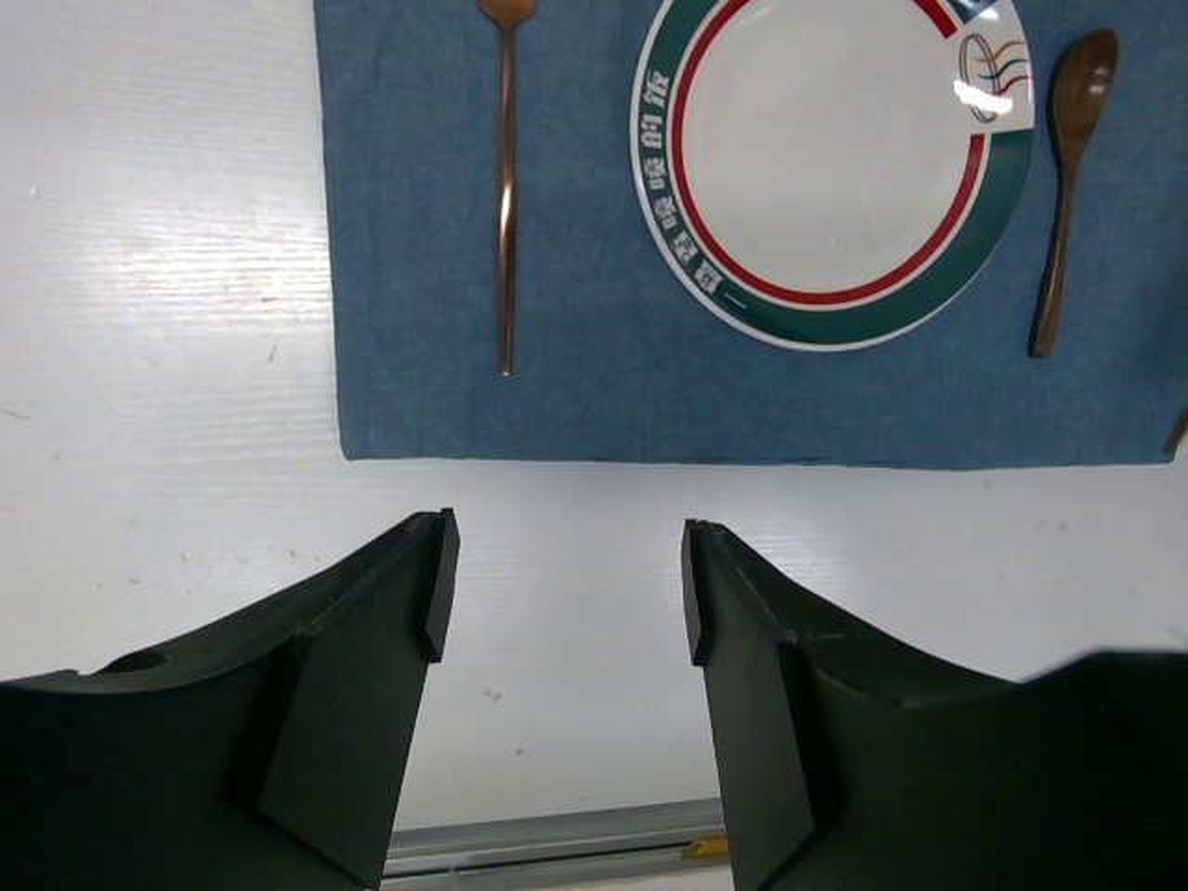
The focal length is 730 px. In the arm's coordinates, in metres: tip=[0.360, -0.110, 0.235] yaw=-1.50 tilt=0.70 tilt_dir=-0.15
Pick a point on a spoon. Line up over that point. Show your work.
Spoon: at (1090, 64)
Going straight down, the gripper lands at: (503, 400)
Error right in the picture ≈ 0.289 m
Error up in the picture ≈ 0.164 m
Picture right, in the arm's axes = (cos(yaw), sin(yaw)) = (cos(-1.50), sin(-1.50)) = (0.071, -0.997)
Picture up, in the arm's axes = (-sin(yaw), cos(yaw)) = (0.997, 0.071)
Move = error right · picture right + error up · picture up = 0.289 · (0.071, -0.997) + 0.164 · (0.997, 0.071) = (0.184, -0.276) m
Goal = tip + move = (0.360, -0.110) + (0.184, -0.276) = (0.544, -0.386) m
Length of the move = √(0.184² + (-0.276)²) = 0.332 m
Lined up before moving (within 0.02 m)? 0.332 ≥ 0.02, so no
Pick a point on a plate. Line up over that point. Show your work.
Plate: at (830, 149)
Going straight down, the gripper lands at: (503, 400)
Error right in the picture ≈ 0.160 m
Error up in the picture ≈ 0.121 m
Picture right, in the arm's axes = (cos(yaw), sin(yaw)) = (cos(-1.50), sin(-1.50)) = (0.071, -0.997)
Picture up, in the arm's axes = (-sin(yaw), cos(yaw)) = (0.997, 0.071)
Move = error right · picture right + error up · picture up = 0.160 · (0.071, -0.997) + 0.121 · (0.997, 0.071) = (0.132, -0.151) m
Goal = tip + move = (0.360, -0.110) + (0.132, -0.151) = (0.492, -0.261) m
Length of the move = √(0.132² + (-0.151)²) = 0.201 m
Lined up before moving (within 0.02 m)? 0.201 ≥ 0.02, so no
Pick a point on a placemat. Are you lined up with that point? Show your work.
Placemat: at (628, 372)
Going straight down, the gripper lands at: (503, 400)
Error right in the picture ≈ 0.061 m
Error up in the picture ≈ 0.013 m
Picture right, in the arm's axes = (cos(yaw), sin(yaw)) = (cos(-1.50), sin(-1.50)) = (0.071, -0.997)
Picture up, in the arm's axes = (-sin(yaw), cos(yaw)) = (0.997, 0.071)
Move = error right · picture right + error up · picture up = 0.061 · (0.071, -0.997) + 0.013 · (0.997, 0.071) = (0.017, -0.060) m
Goal = tip + move = (0.360, -0.110) + (0.017, -0.060) = (0.377, -0.170) m
Length of the move = √(0.017² + (-0.060)²) = 0.062 m
Lined up (within 0.02 m)? 0.062 ≥ 0.02, so no
